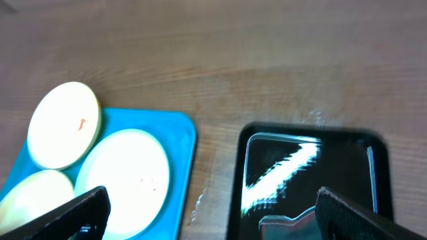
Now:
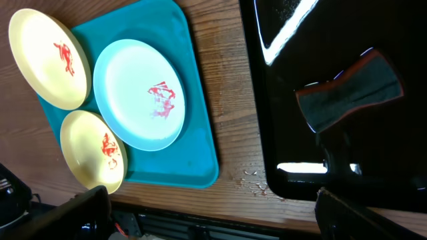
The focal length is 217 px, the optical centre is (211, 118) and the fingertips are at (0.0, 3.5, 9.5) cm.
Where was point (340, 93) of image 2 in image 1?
[299, 233]
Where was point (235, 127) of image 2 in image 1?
out of view
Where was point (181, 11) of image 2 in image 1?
[194, 130]
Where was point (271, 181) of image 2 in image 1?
out of view
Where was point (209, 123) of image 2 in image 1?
[177, 230]
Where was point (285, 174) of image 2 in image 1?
out of view
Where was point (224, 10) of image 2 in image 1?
[225, 141]
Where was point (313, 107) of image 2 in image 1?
[275, 238]
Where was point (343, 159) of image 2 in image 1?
out of view
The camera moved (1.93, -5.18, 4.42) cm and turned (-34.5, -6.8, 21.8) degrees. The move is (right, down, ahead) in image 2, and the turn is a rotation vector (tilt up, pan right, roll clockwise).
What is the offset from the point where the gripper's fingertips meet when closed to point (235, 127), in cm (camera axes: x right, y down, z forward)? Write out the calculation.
Match in image 1: out of view, so can't triangulate
Depth by eye ≈ 32.2 cm
Right of the camera = (x - centre x) * depth / focal length = (235 - 211) * 32.2 / 217 = 3.6 cm
Down from the camera = (y - centre y) * depth / focal length = (127 - 118) * 32.2 / 217 = 1.3 cm
Offset = (right, down, depth) - fingertips = (3.6, 1.3, 32.2) - (0.0, 3.5, 9.5) = (3.6, -2.2, 22.7) cm
Between the fingers? no
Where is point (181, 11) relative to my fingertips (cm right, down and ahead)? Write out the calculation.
Match in image 1: (194, 130)
Lens distortion: small
With the camera's turn undone = (194, 130) rotated by (34.5, 6.8, -21.8) degrees = (198, -9)
Parallax in y = -9 - 11 = -20 px
Pixels from centre = -9 - 118 = -127 px
Depth = (focal length * move down - pixels from centre * move ahead) / parallax = (217 * (-5.18) - (-127) * 4.42) / (-20) = (-1124.06 - (-561.34)) / (-20) = -562.72 / (-20) = 28.1 cm
Right of the camera ≈ -3.9 cm
Down from the camera ≈ -14.1 cm
Offset = (right, down, depth) - fingertips = (-3.9, -14.1, 28.1) - (0.0, 3.5, 9.5) = (-3.9, -17.6, 18.6) cm
Between the fingers? no
